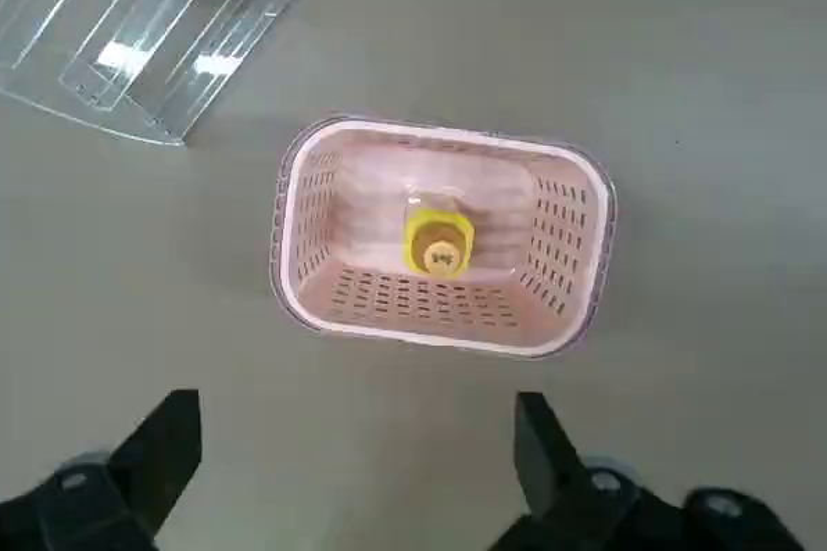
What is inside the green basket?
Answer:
The basket is pink, not green, and it holds a small yellow and orange-tan object.
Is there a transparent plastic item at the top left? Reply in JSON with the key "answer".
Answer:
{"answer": "yes"}
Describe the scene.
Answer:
A pale pink basket with slotted sides sits on a plain greyish surface, with a small yellow and orange-tan object inside it. A clear plastic item is partly visible at the top left. Black gripper parts show at the bottom left and bottom right.
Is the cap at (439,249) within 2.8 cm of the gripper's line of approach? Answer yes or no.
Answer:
no
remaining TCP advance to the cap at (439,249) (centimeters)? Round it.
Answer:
roughly 28 cm
